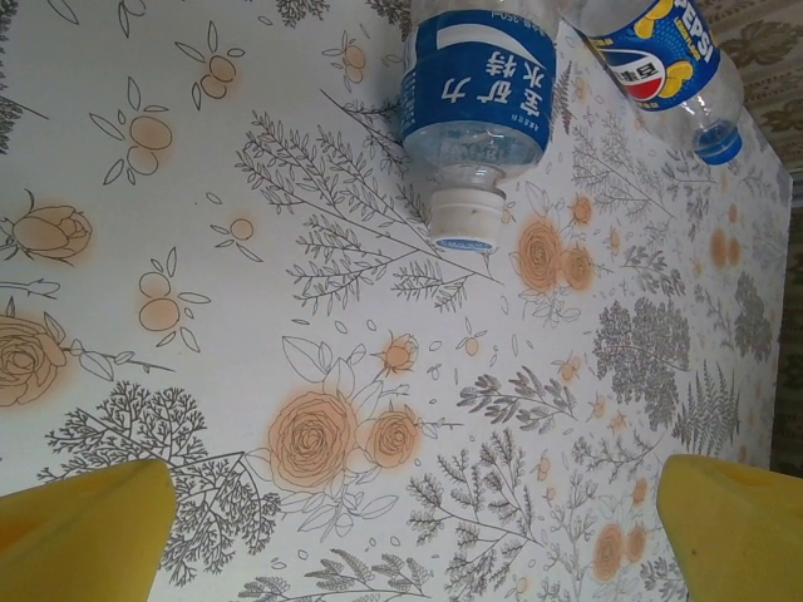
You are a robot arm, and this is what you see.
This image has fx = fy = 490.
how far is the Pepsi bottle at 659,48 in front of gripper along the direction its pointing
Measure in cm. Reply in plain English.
26 centimetres ahead.
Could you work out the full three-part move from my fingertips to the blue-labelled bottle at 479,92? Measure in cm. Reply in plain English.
The move is 3 centimetres right, 6 centimetres up and 13 centimetres forward.
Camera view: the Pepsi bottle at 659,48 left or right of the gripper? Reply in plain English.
I'd say right.
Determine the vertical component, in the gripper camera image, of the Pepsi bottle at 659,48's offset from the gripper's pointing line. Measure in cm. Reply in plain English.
Estimate: 8 centimetres up.
